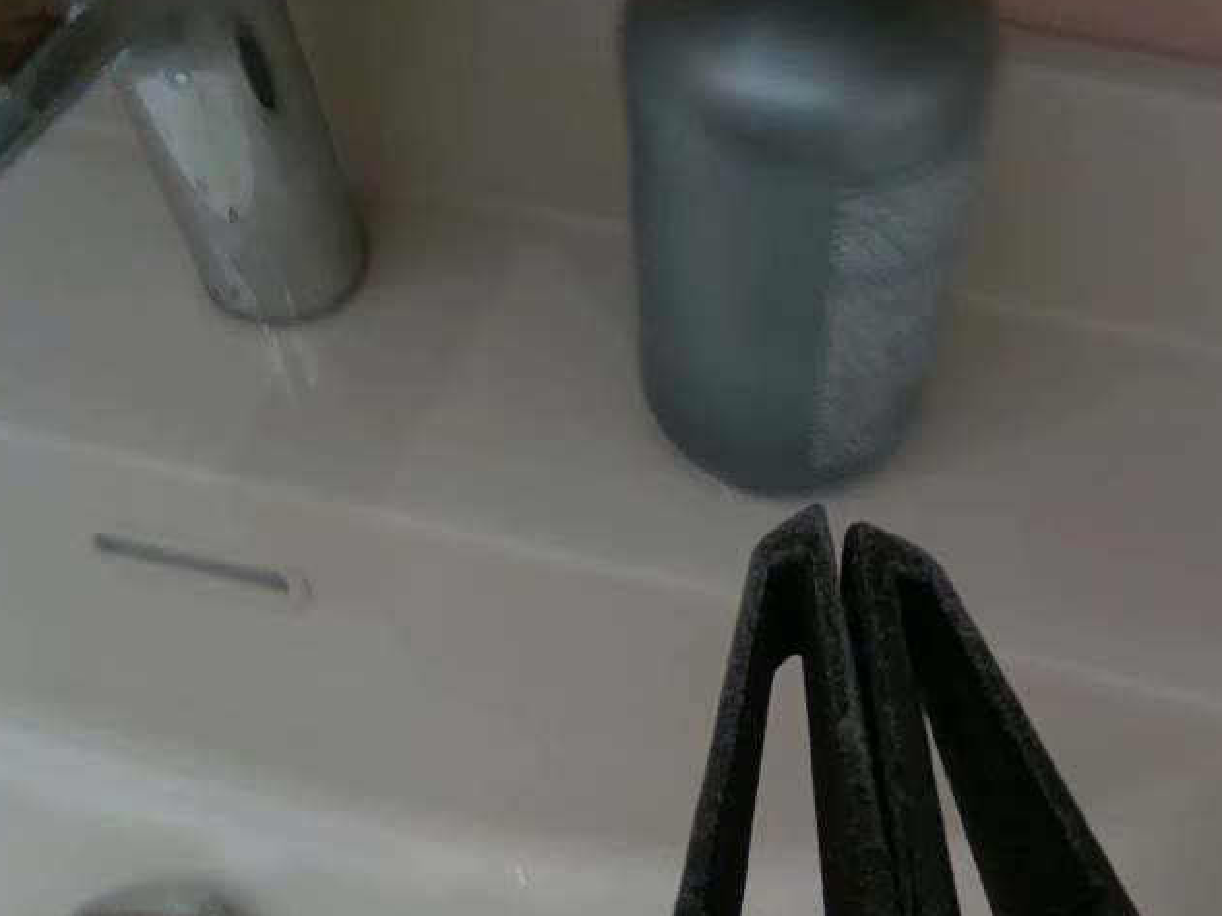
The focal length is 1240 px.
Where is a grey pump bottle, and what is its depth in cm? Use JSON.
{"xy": [806, 16], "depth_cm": 22.1}
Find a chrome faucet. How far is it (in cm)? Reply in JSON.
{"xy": [41, 2], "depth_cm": 23.5}
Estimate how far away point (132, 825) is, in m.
0.392
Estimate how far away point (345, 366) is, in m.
0.338
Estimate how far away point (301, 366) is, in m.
0.337
